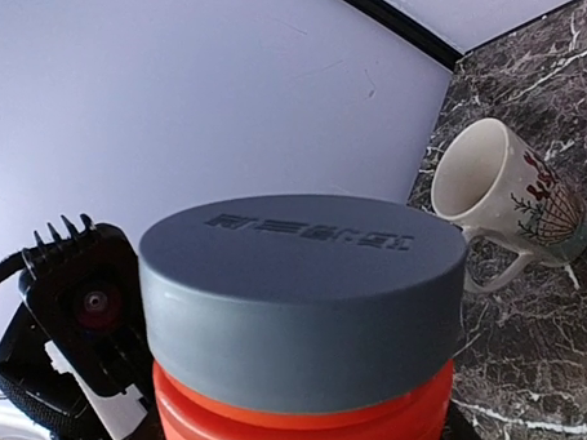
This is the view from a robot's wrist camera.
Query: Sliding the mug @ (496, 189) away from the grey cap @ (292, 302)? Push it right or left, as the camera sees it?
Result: right
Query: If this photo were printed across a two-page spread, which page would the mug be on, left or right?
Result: right
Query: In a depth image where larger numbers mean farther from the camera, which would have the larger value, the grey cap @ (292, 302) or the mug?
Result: the mug
